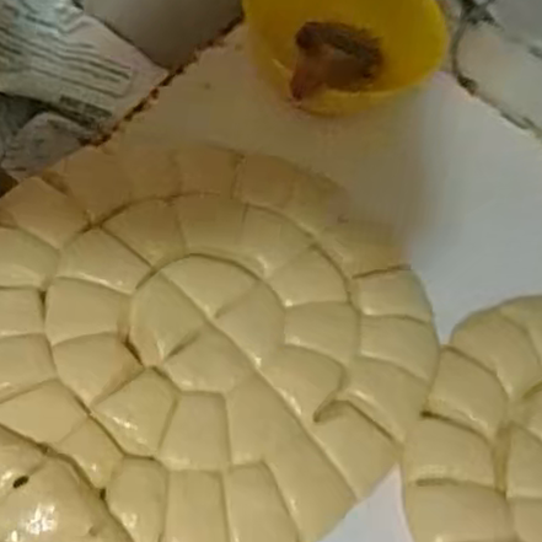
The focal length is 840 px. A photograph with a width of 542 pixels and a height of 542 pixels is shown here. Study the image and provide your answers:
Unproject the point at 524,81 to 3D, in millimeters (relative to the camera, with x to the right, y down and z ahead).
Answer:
(212, -157, 767)

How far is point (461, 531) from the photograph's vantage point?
56.0 cm

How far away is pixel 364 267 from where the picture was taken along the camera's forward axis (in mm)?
636

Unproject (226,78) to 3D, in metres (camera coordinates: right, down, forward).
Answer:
(-0.040, -0.163, 0.744)

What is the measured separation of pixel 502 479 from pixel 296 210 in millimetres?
242

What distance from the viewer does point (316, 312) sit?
0.606 m

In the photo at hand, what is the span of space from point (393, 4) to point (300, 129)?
149 millimetres

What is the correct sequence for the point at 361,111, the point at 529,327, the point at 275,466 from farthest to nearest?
the point at 361,111 > the point at 529,327 > the point at 275,466

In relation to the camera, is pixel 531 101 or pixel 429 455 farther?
pixel 531 101

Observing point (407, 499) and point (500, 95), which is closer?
point (407, 499)

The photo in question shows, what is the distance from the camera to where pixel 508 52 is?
2.473ft

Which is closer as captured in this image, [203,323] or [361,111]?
[203,323]

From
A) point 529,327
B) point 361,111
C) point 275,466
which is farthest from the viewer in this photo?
point 361,111

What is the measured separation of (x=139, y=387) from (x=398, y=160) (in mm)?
315

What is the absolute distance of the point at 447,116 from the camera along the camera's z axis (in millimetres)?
745

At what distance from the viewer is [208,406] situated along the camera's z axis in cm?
55.5

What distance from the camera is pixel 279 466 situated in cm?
54.8

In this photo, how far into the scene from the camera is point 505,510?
57.2cm

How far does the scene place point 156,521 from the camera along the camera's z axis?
52.0cm

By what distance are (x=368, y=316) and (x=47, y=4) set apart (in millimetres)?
608

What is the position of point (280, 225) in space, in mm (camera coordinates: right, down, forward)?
(6, -32, 638)

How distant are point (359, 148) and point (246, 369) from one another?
0.243m

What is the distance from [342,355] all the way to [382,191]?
188 mm
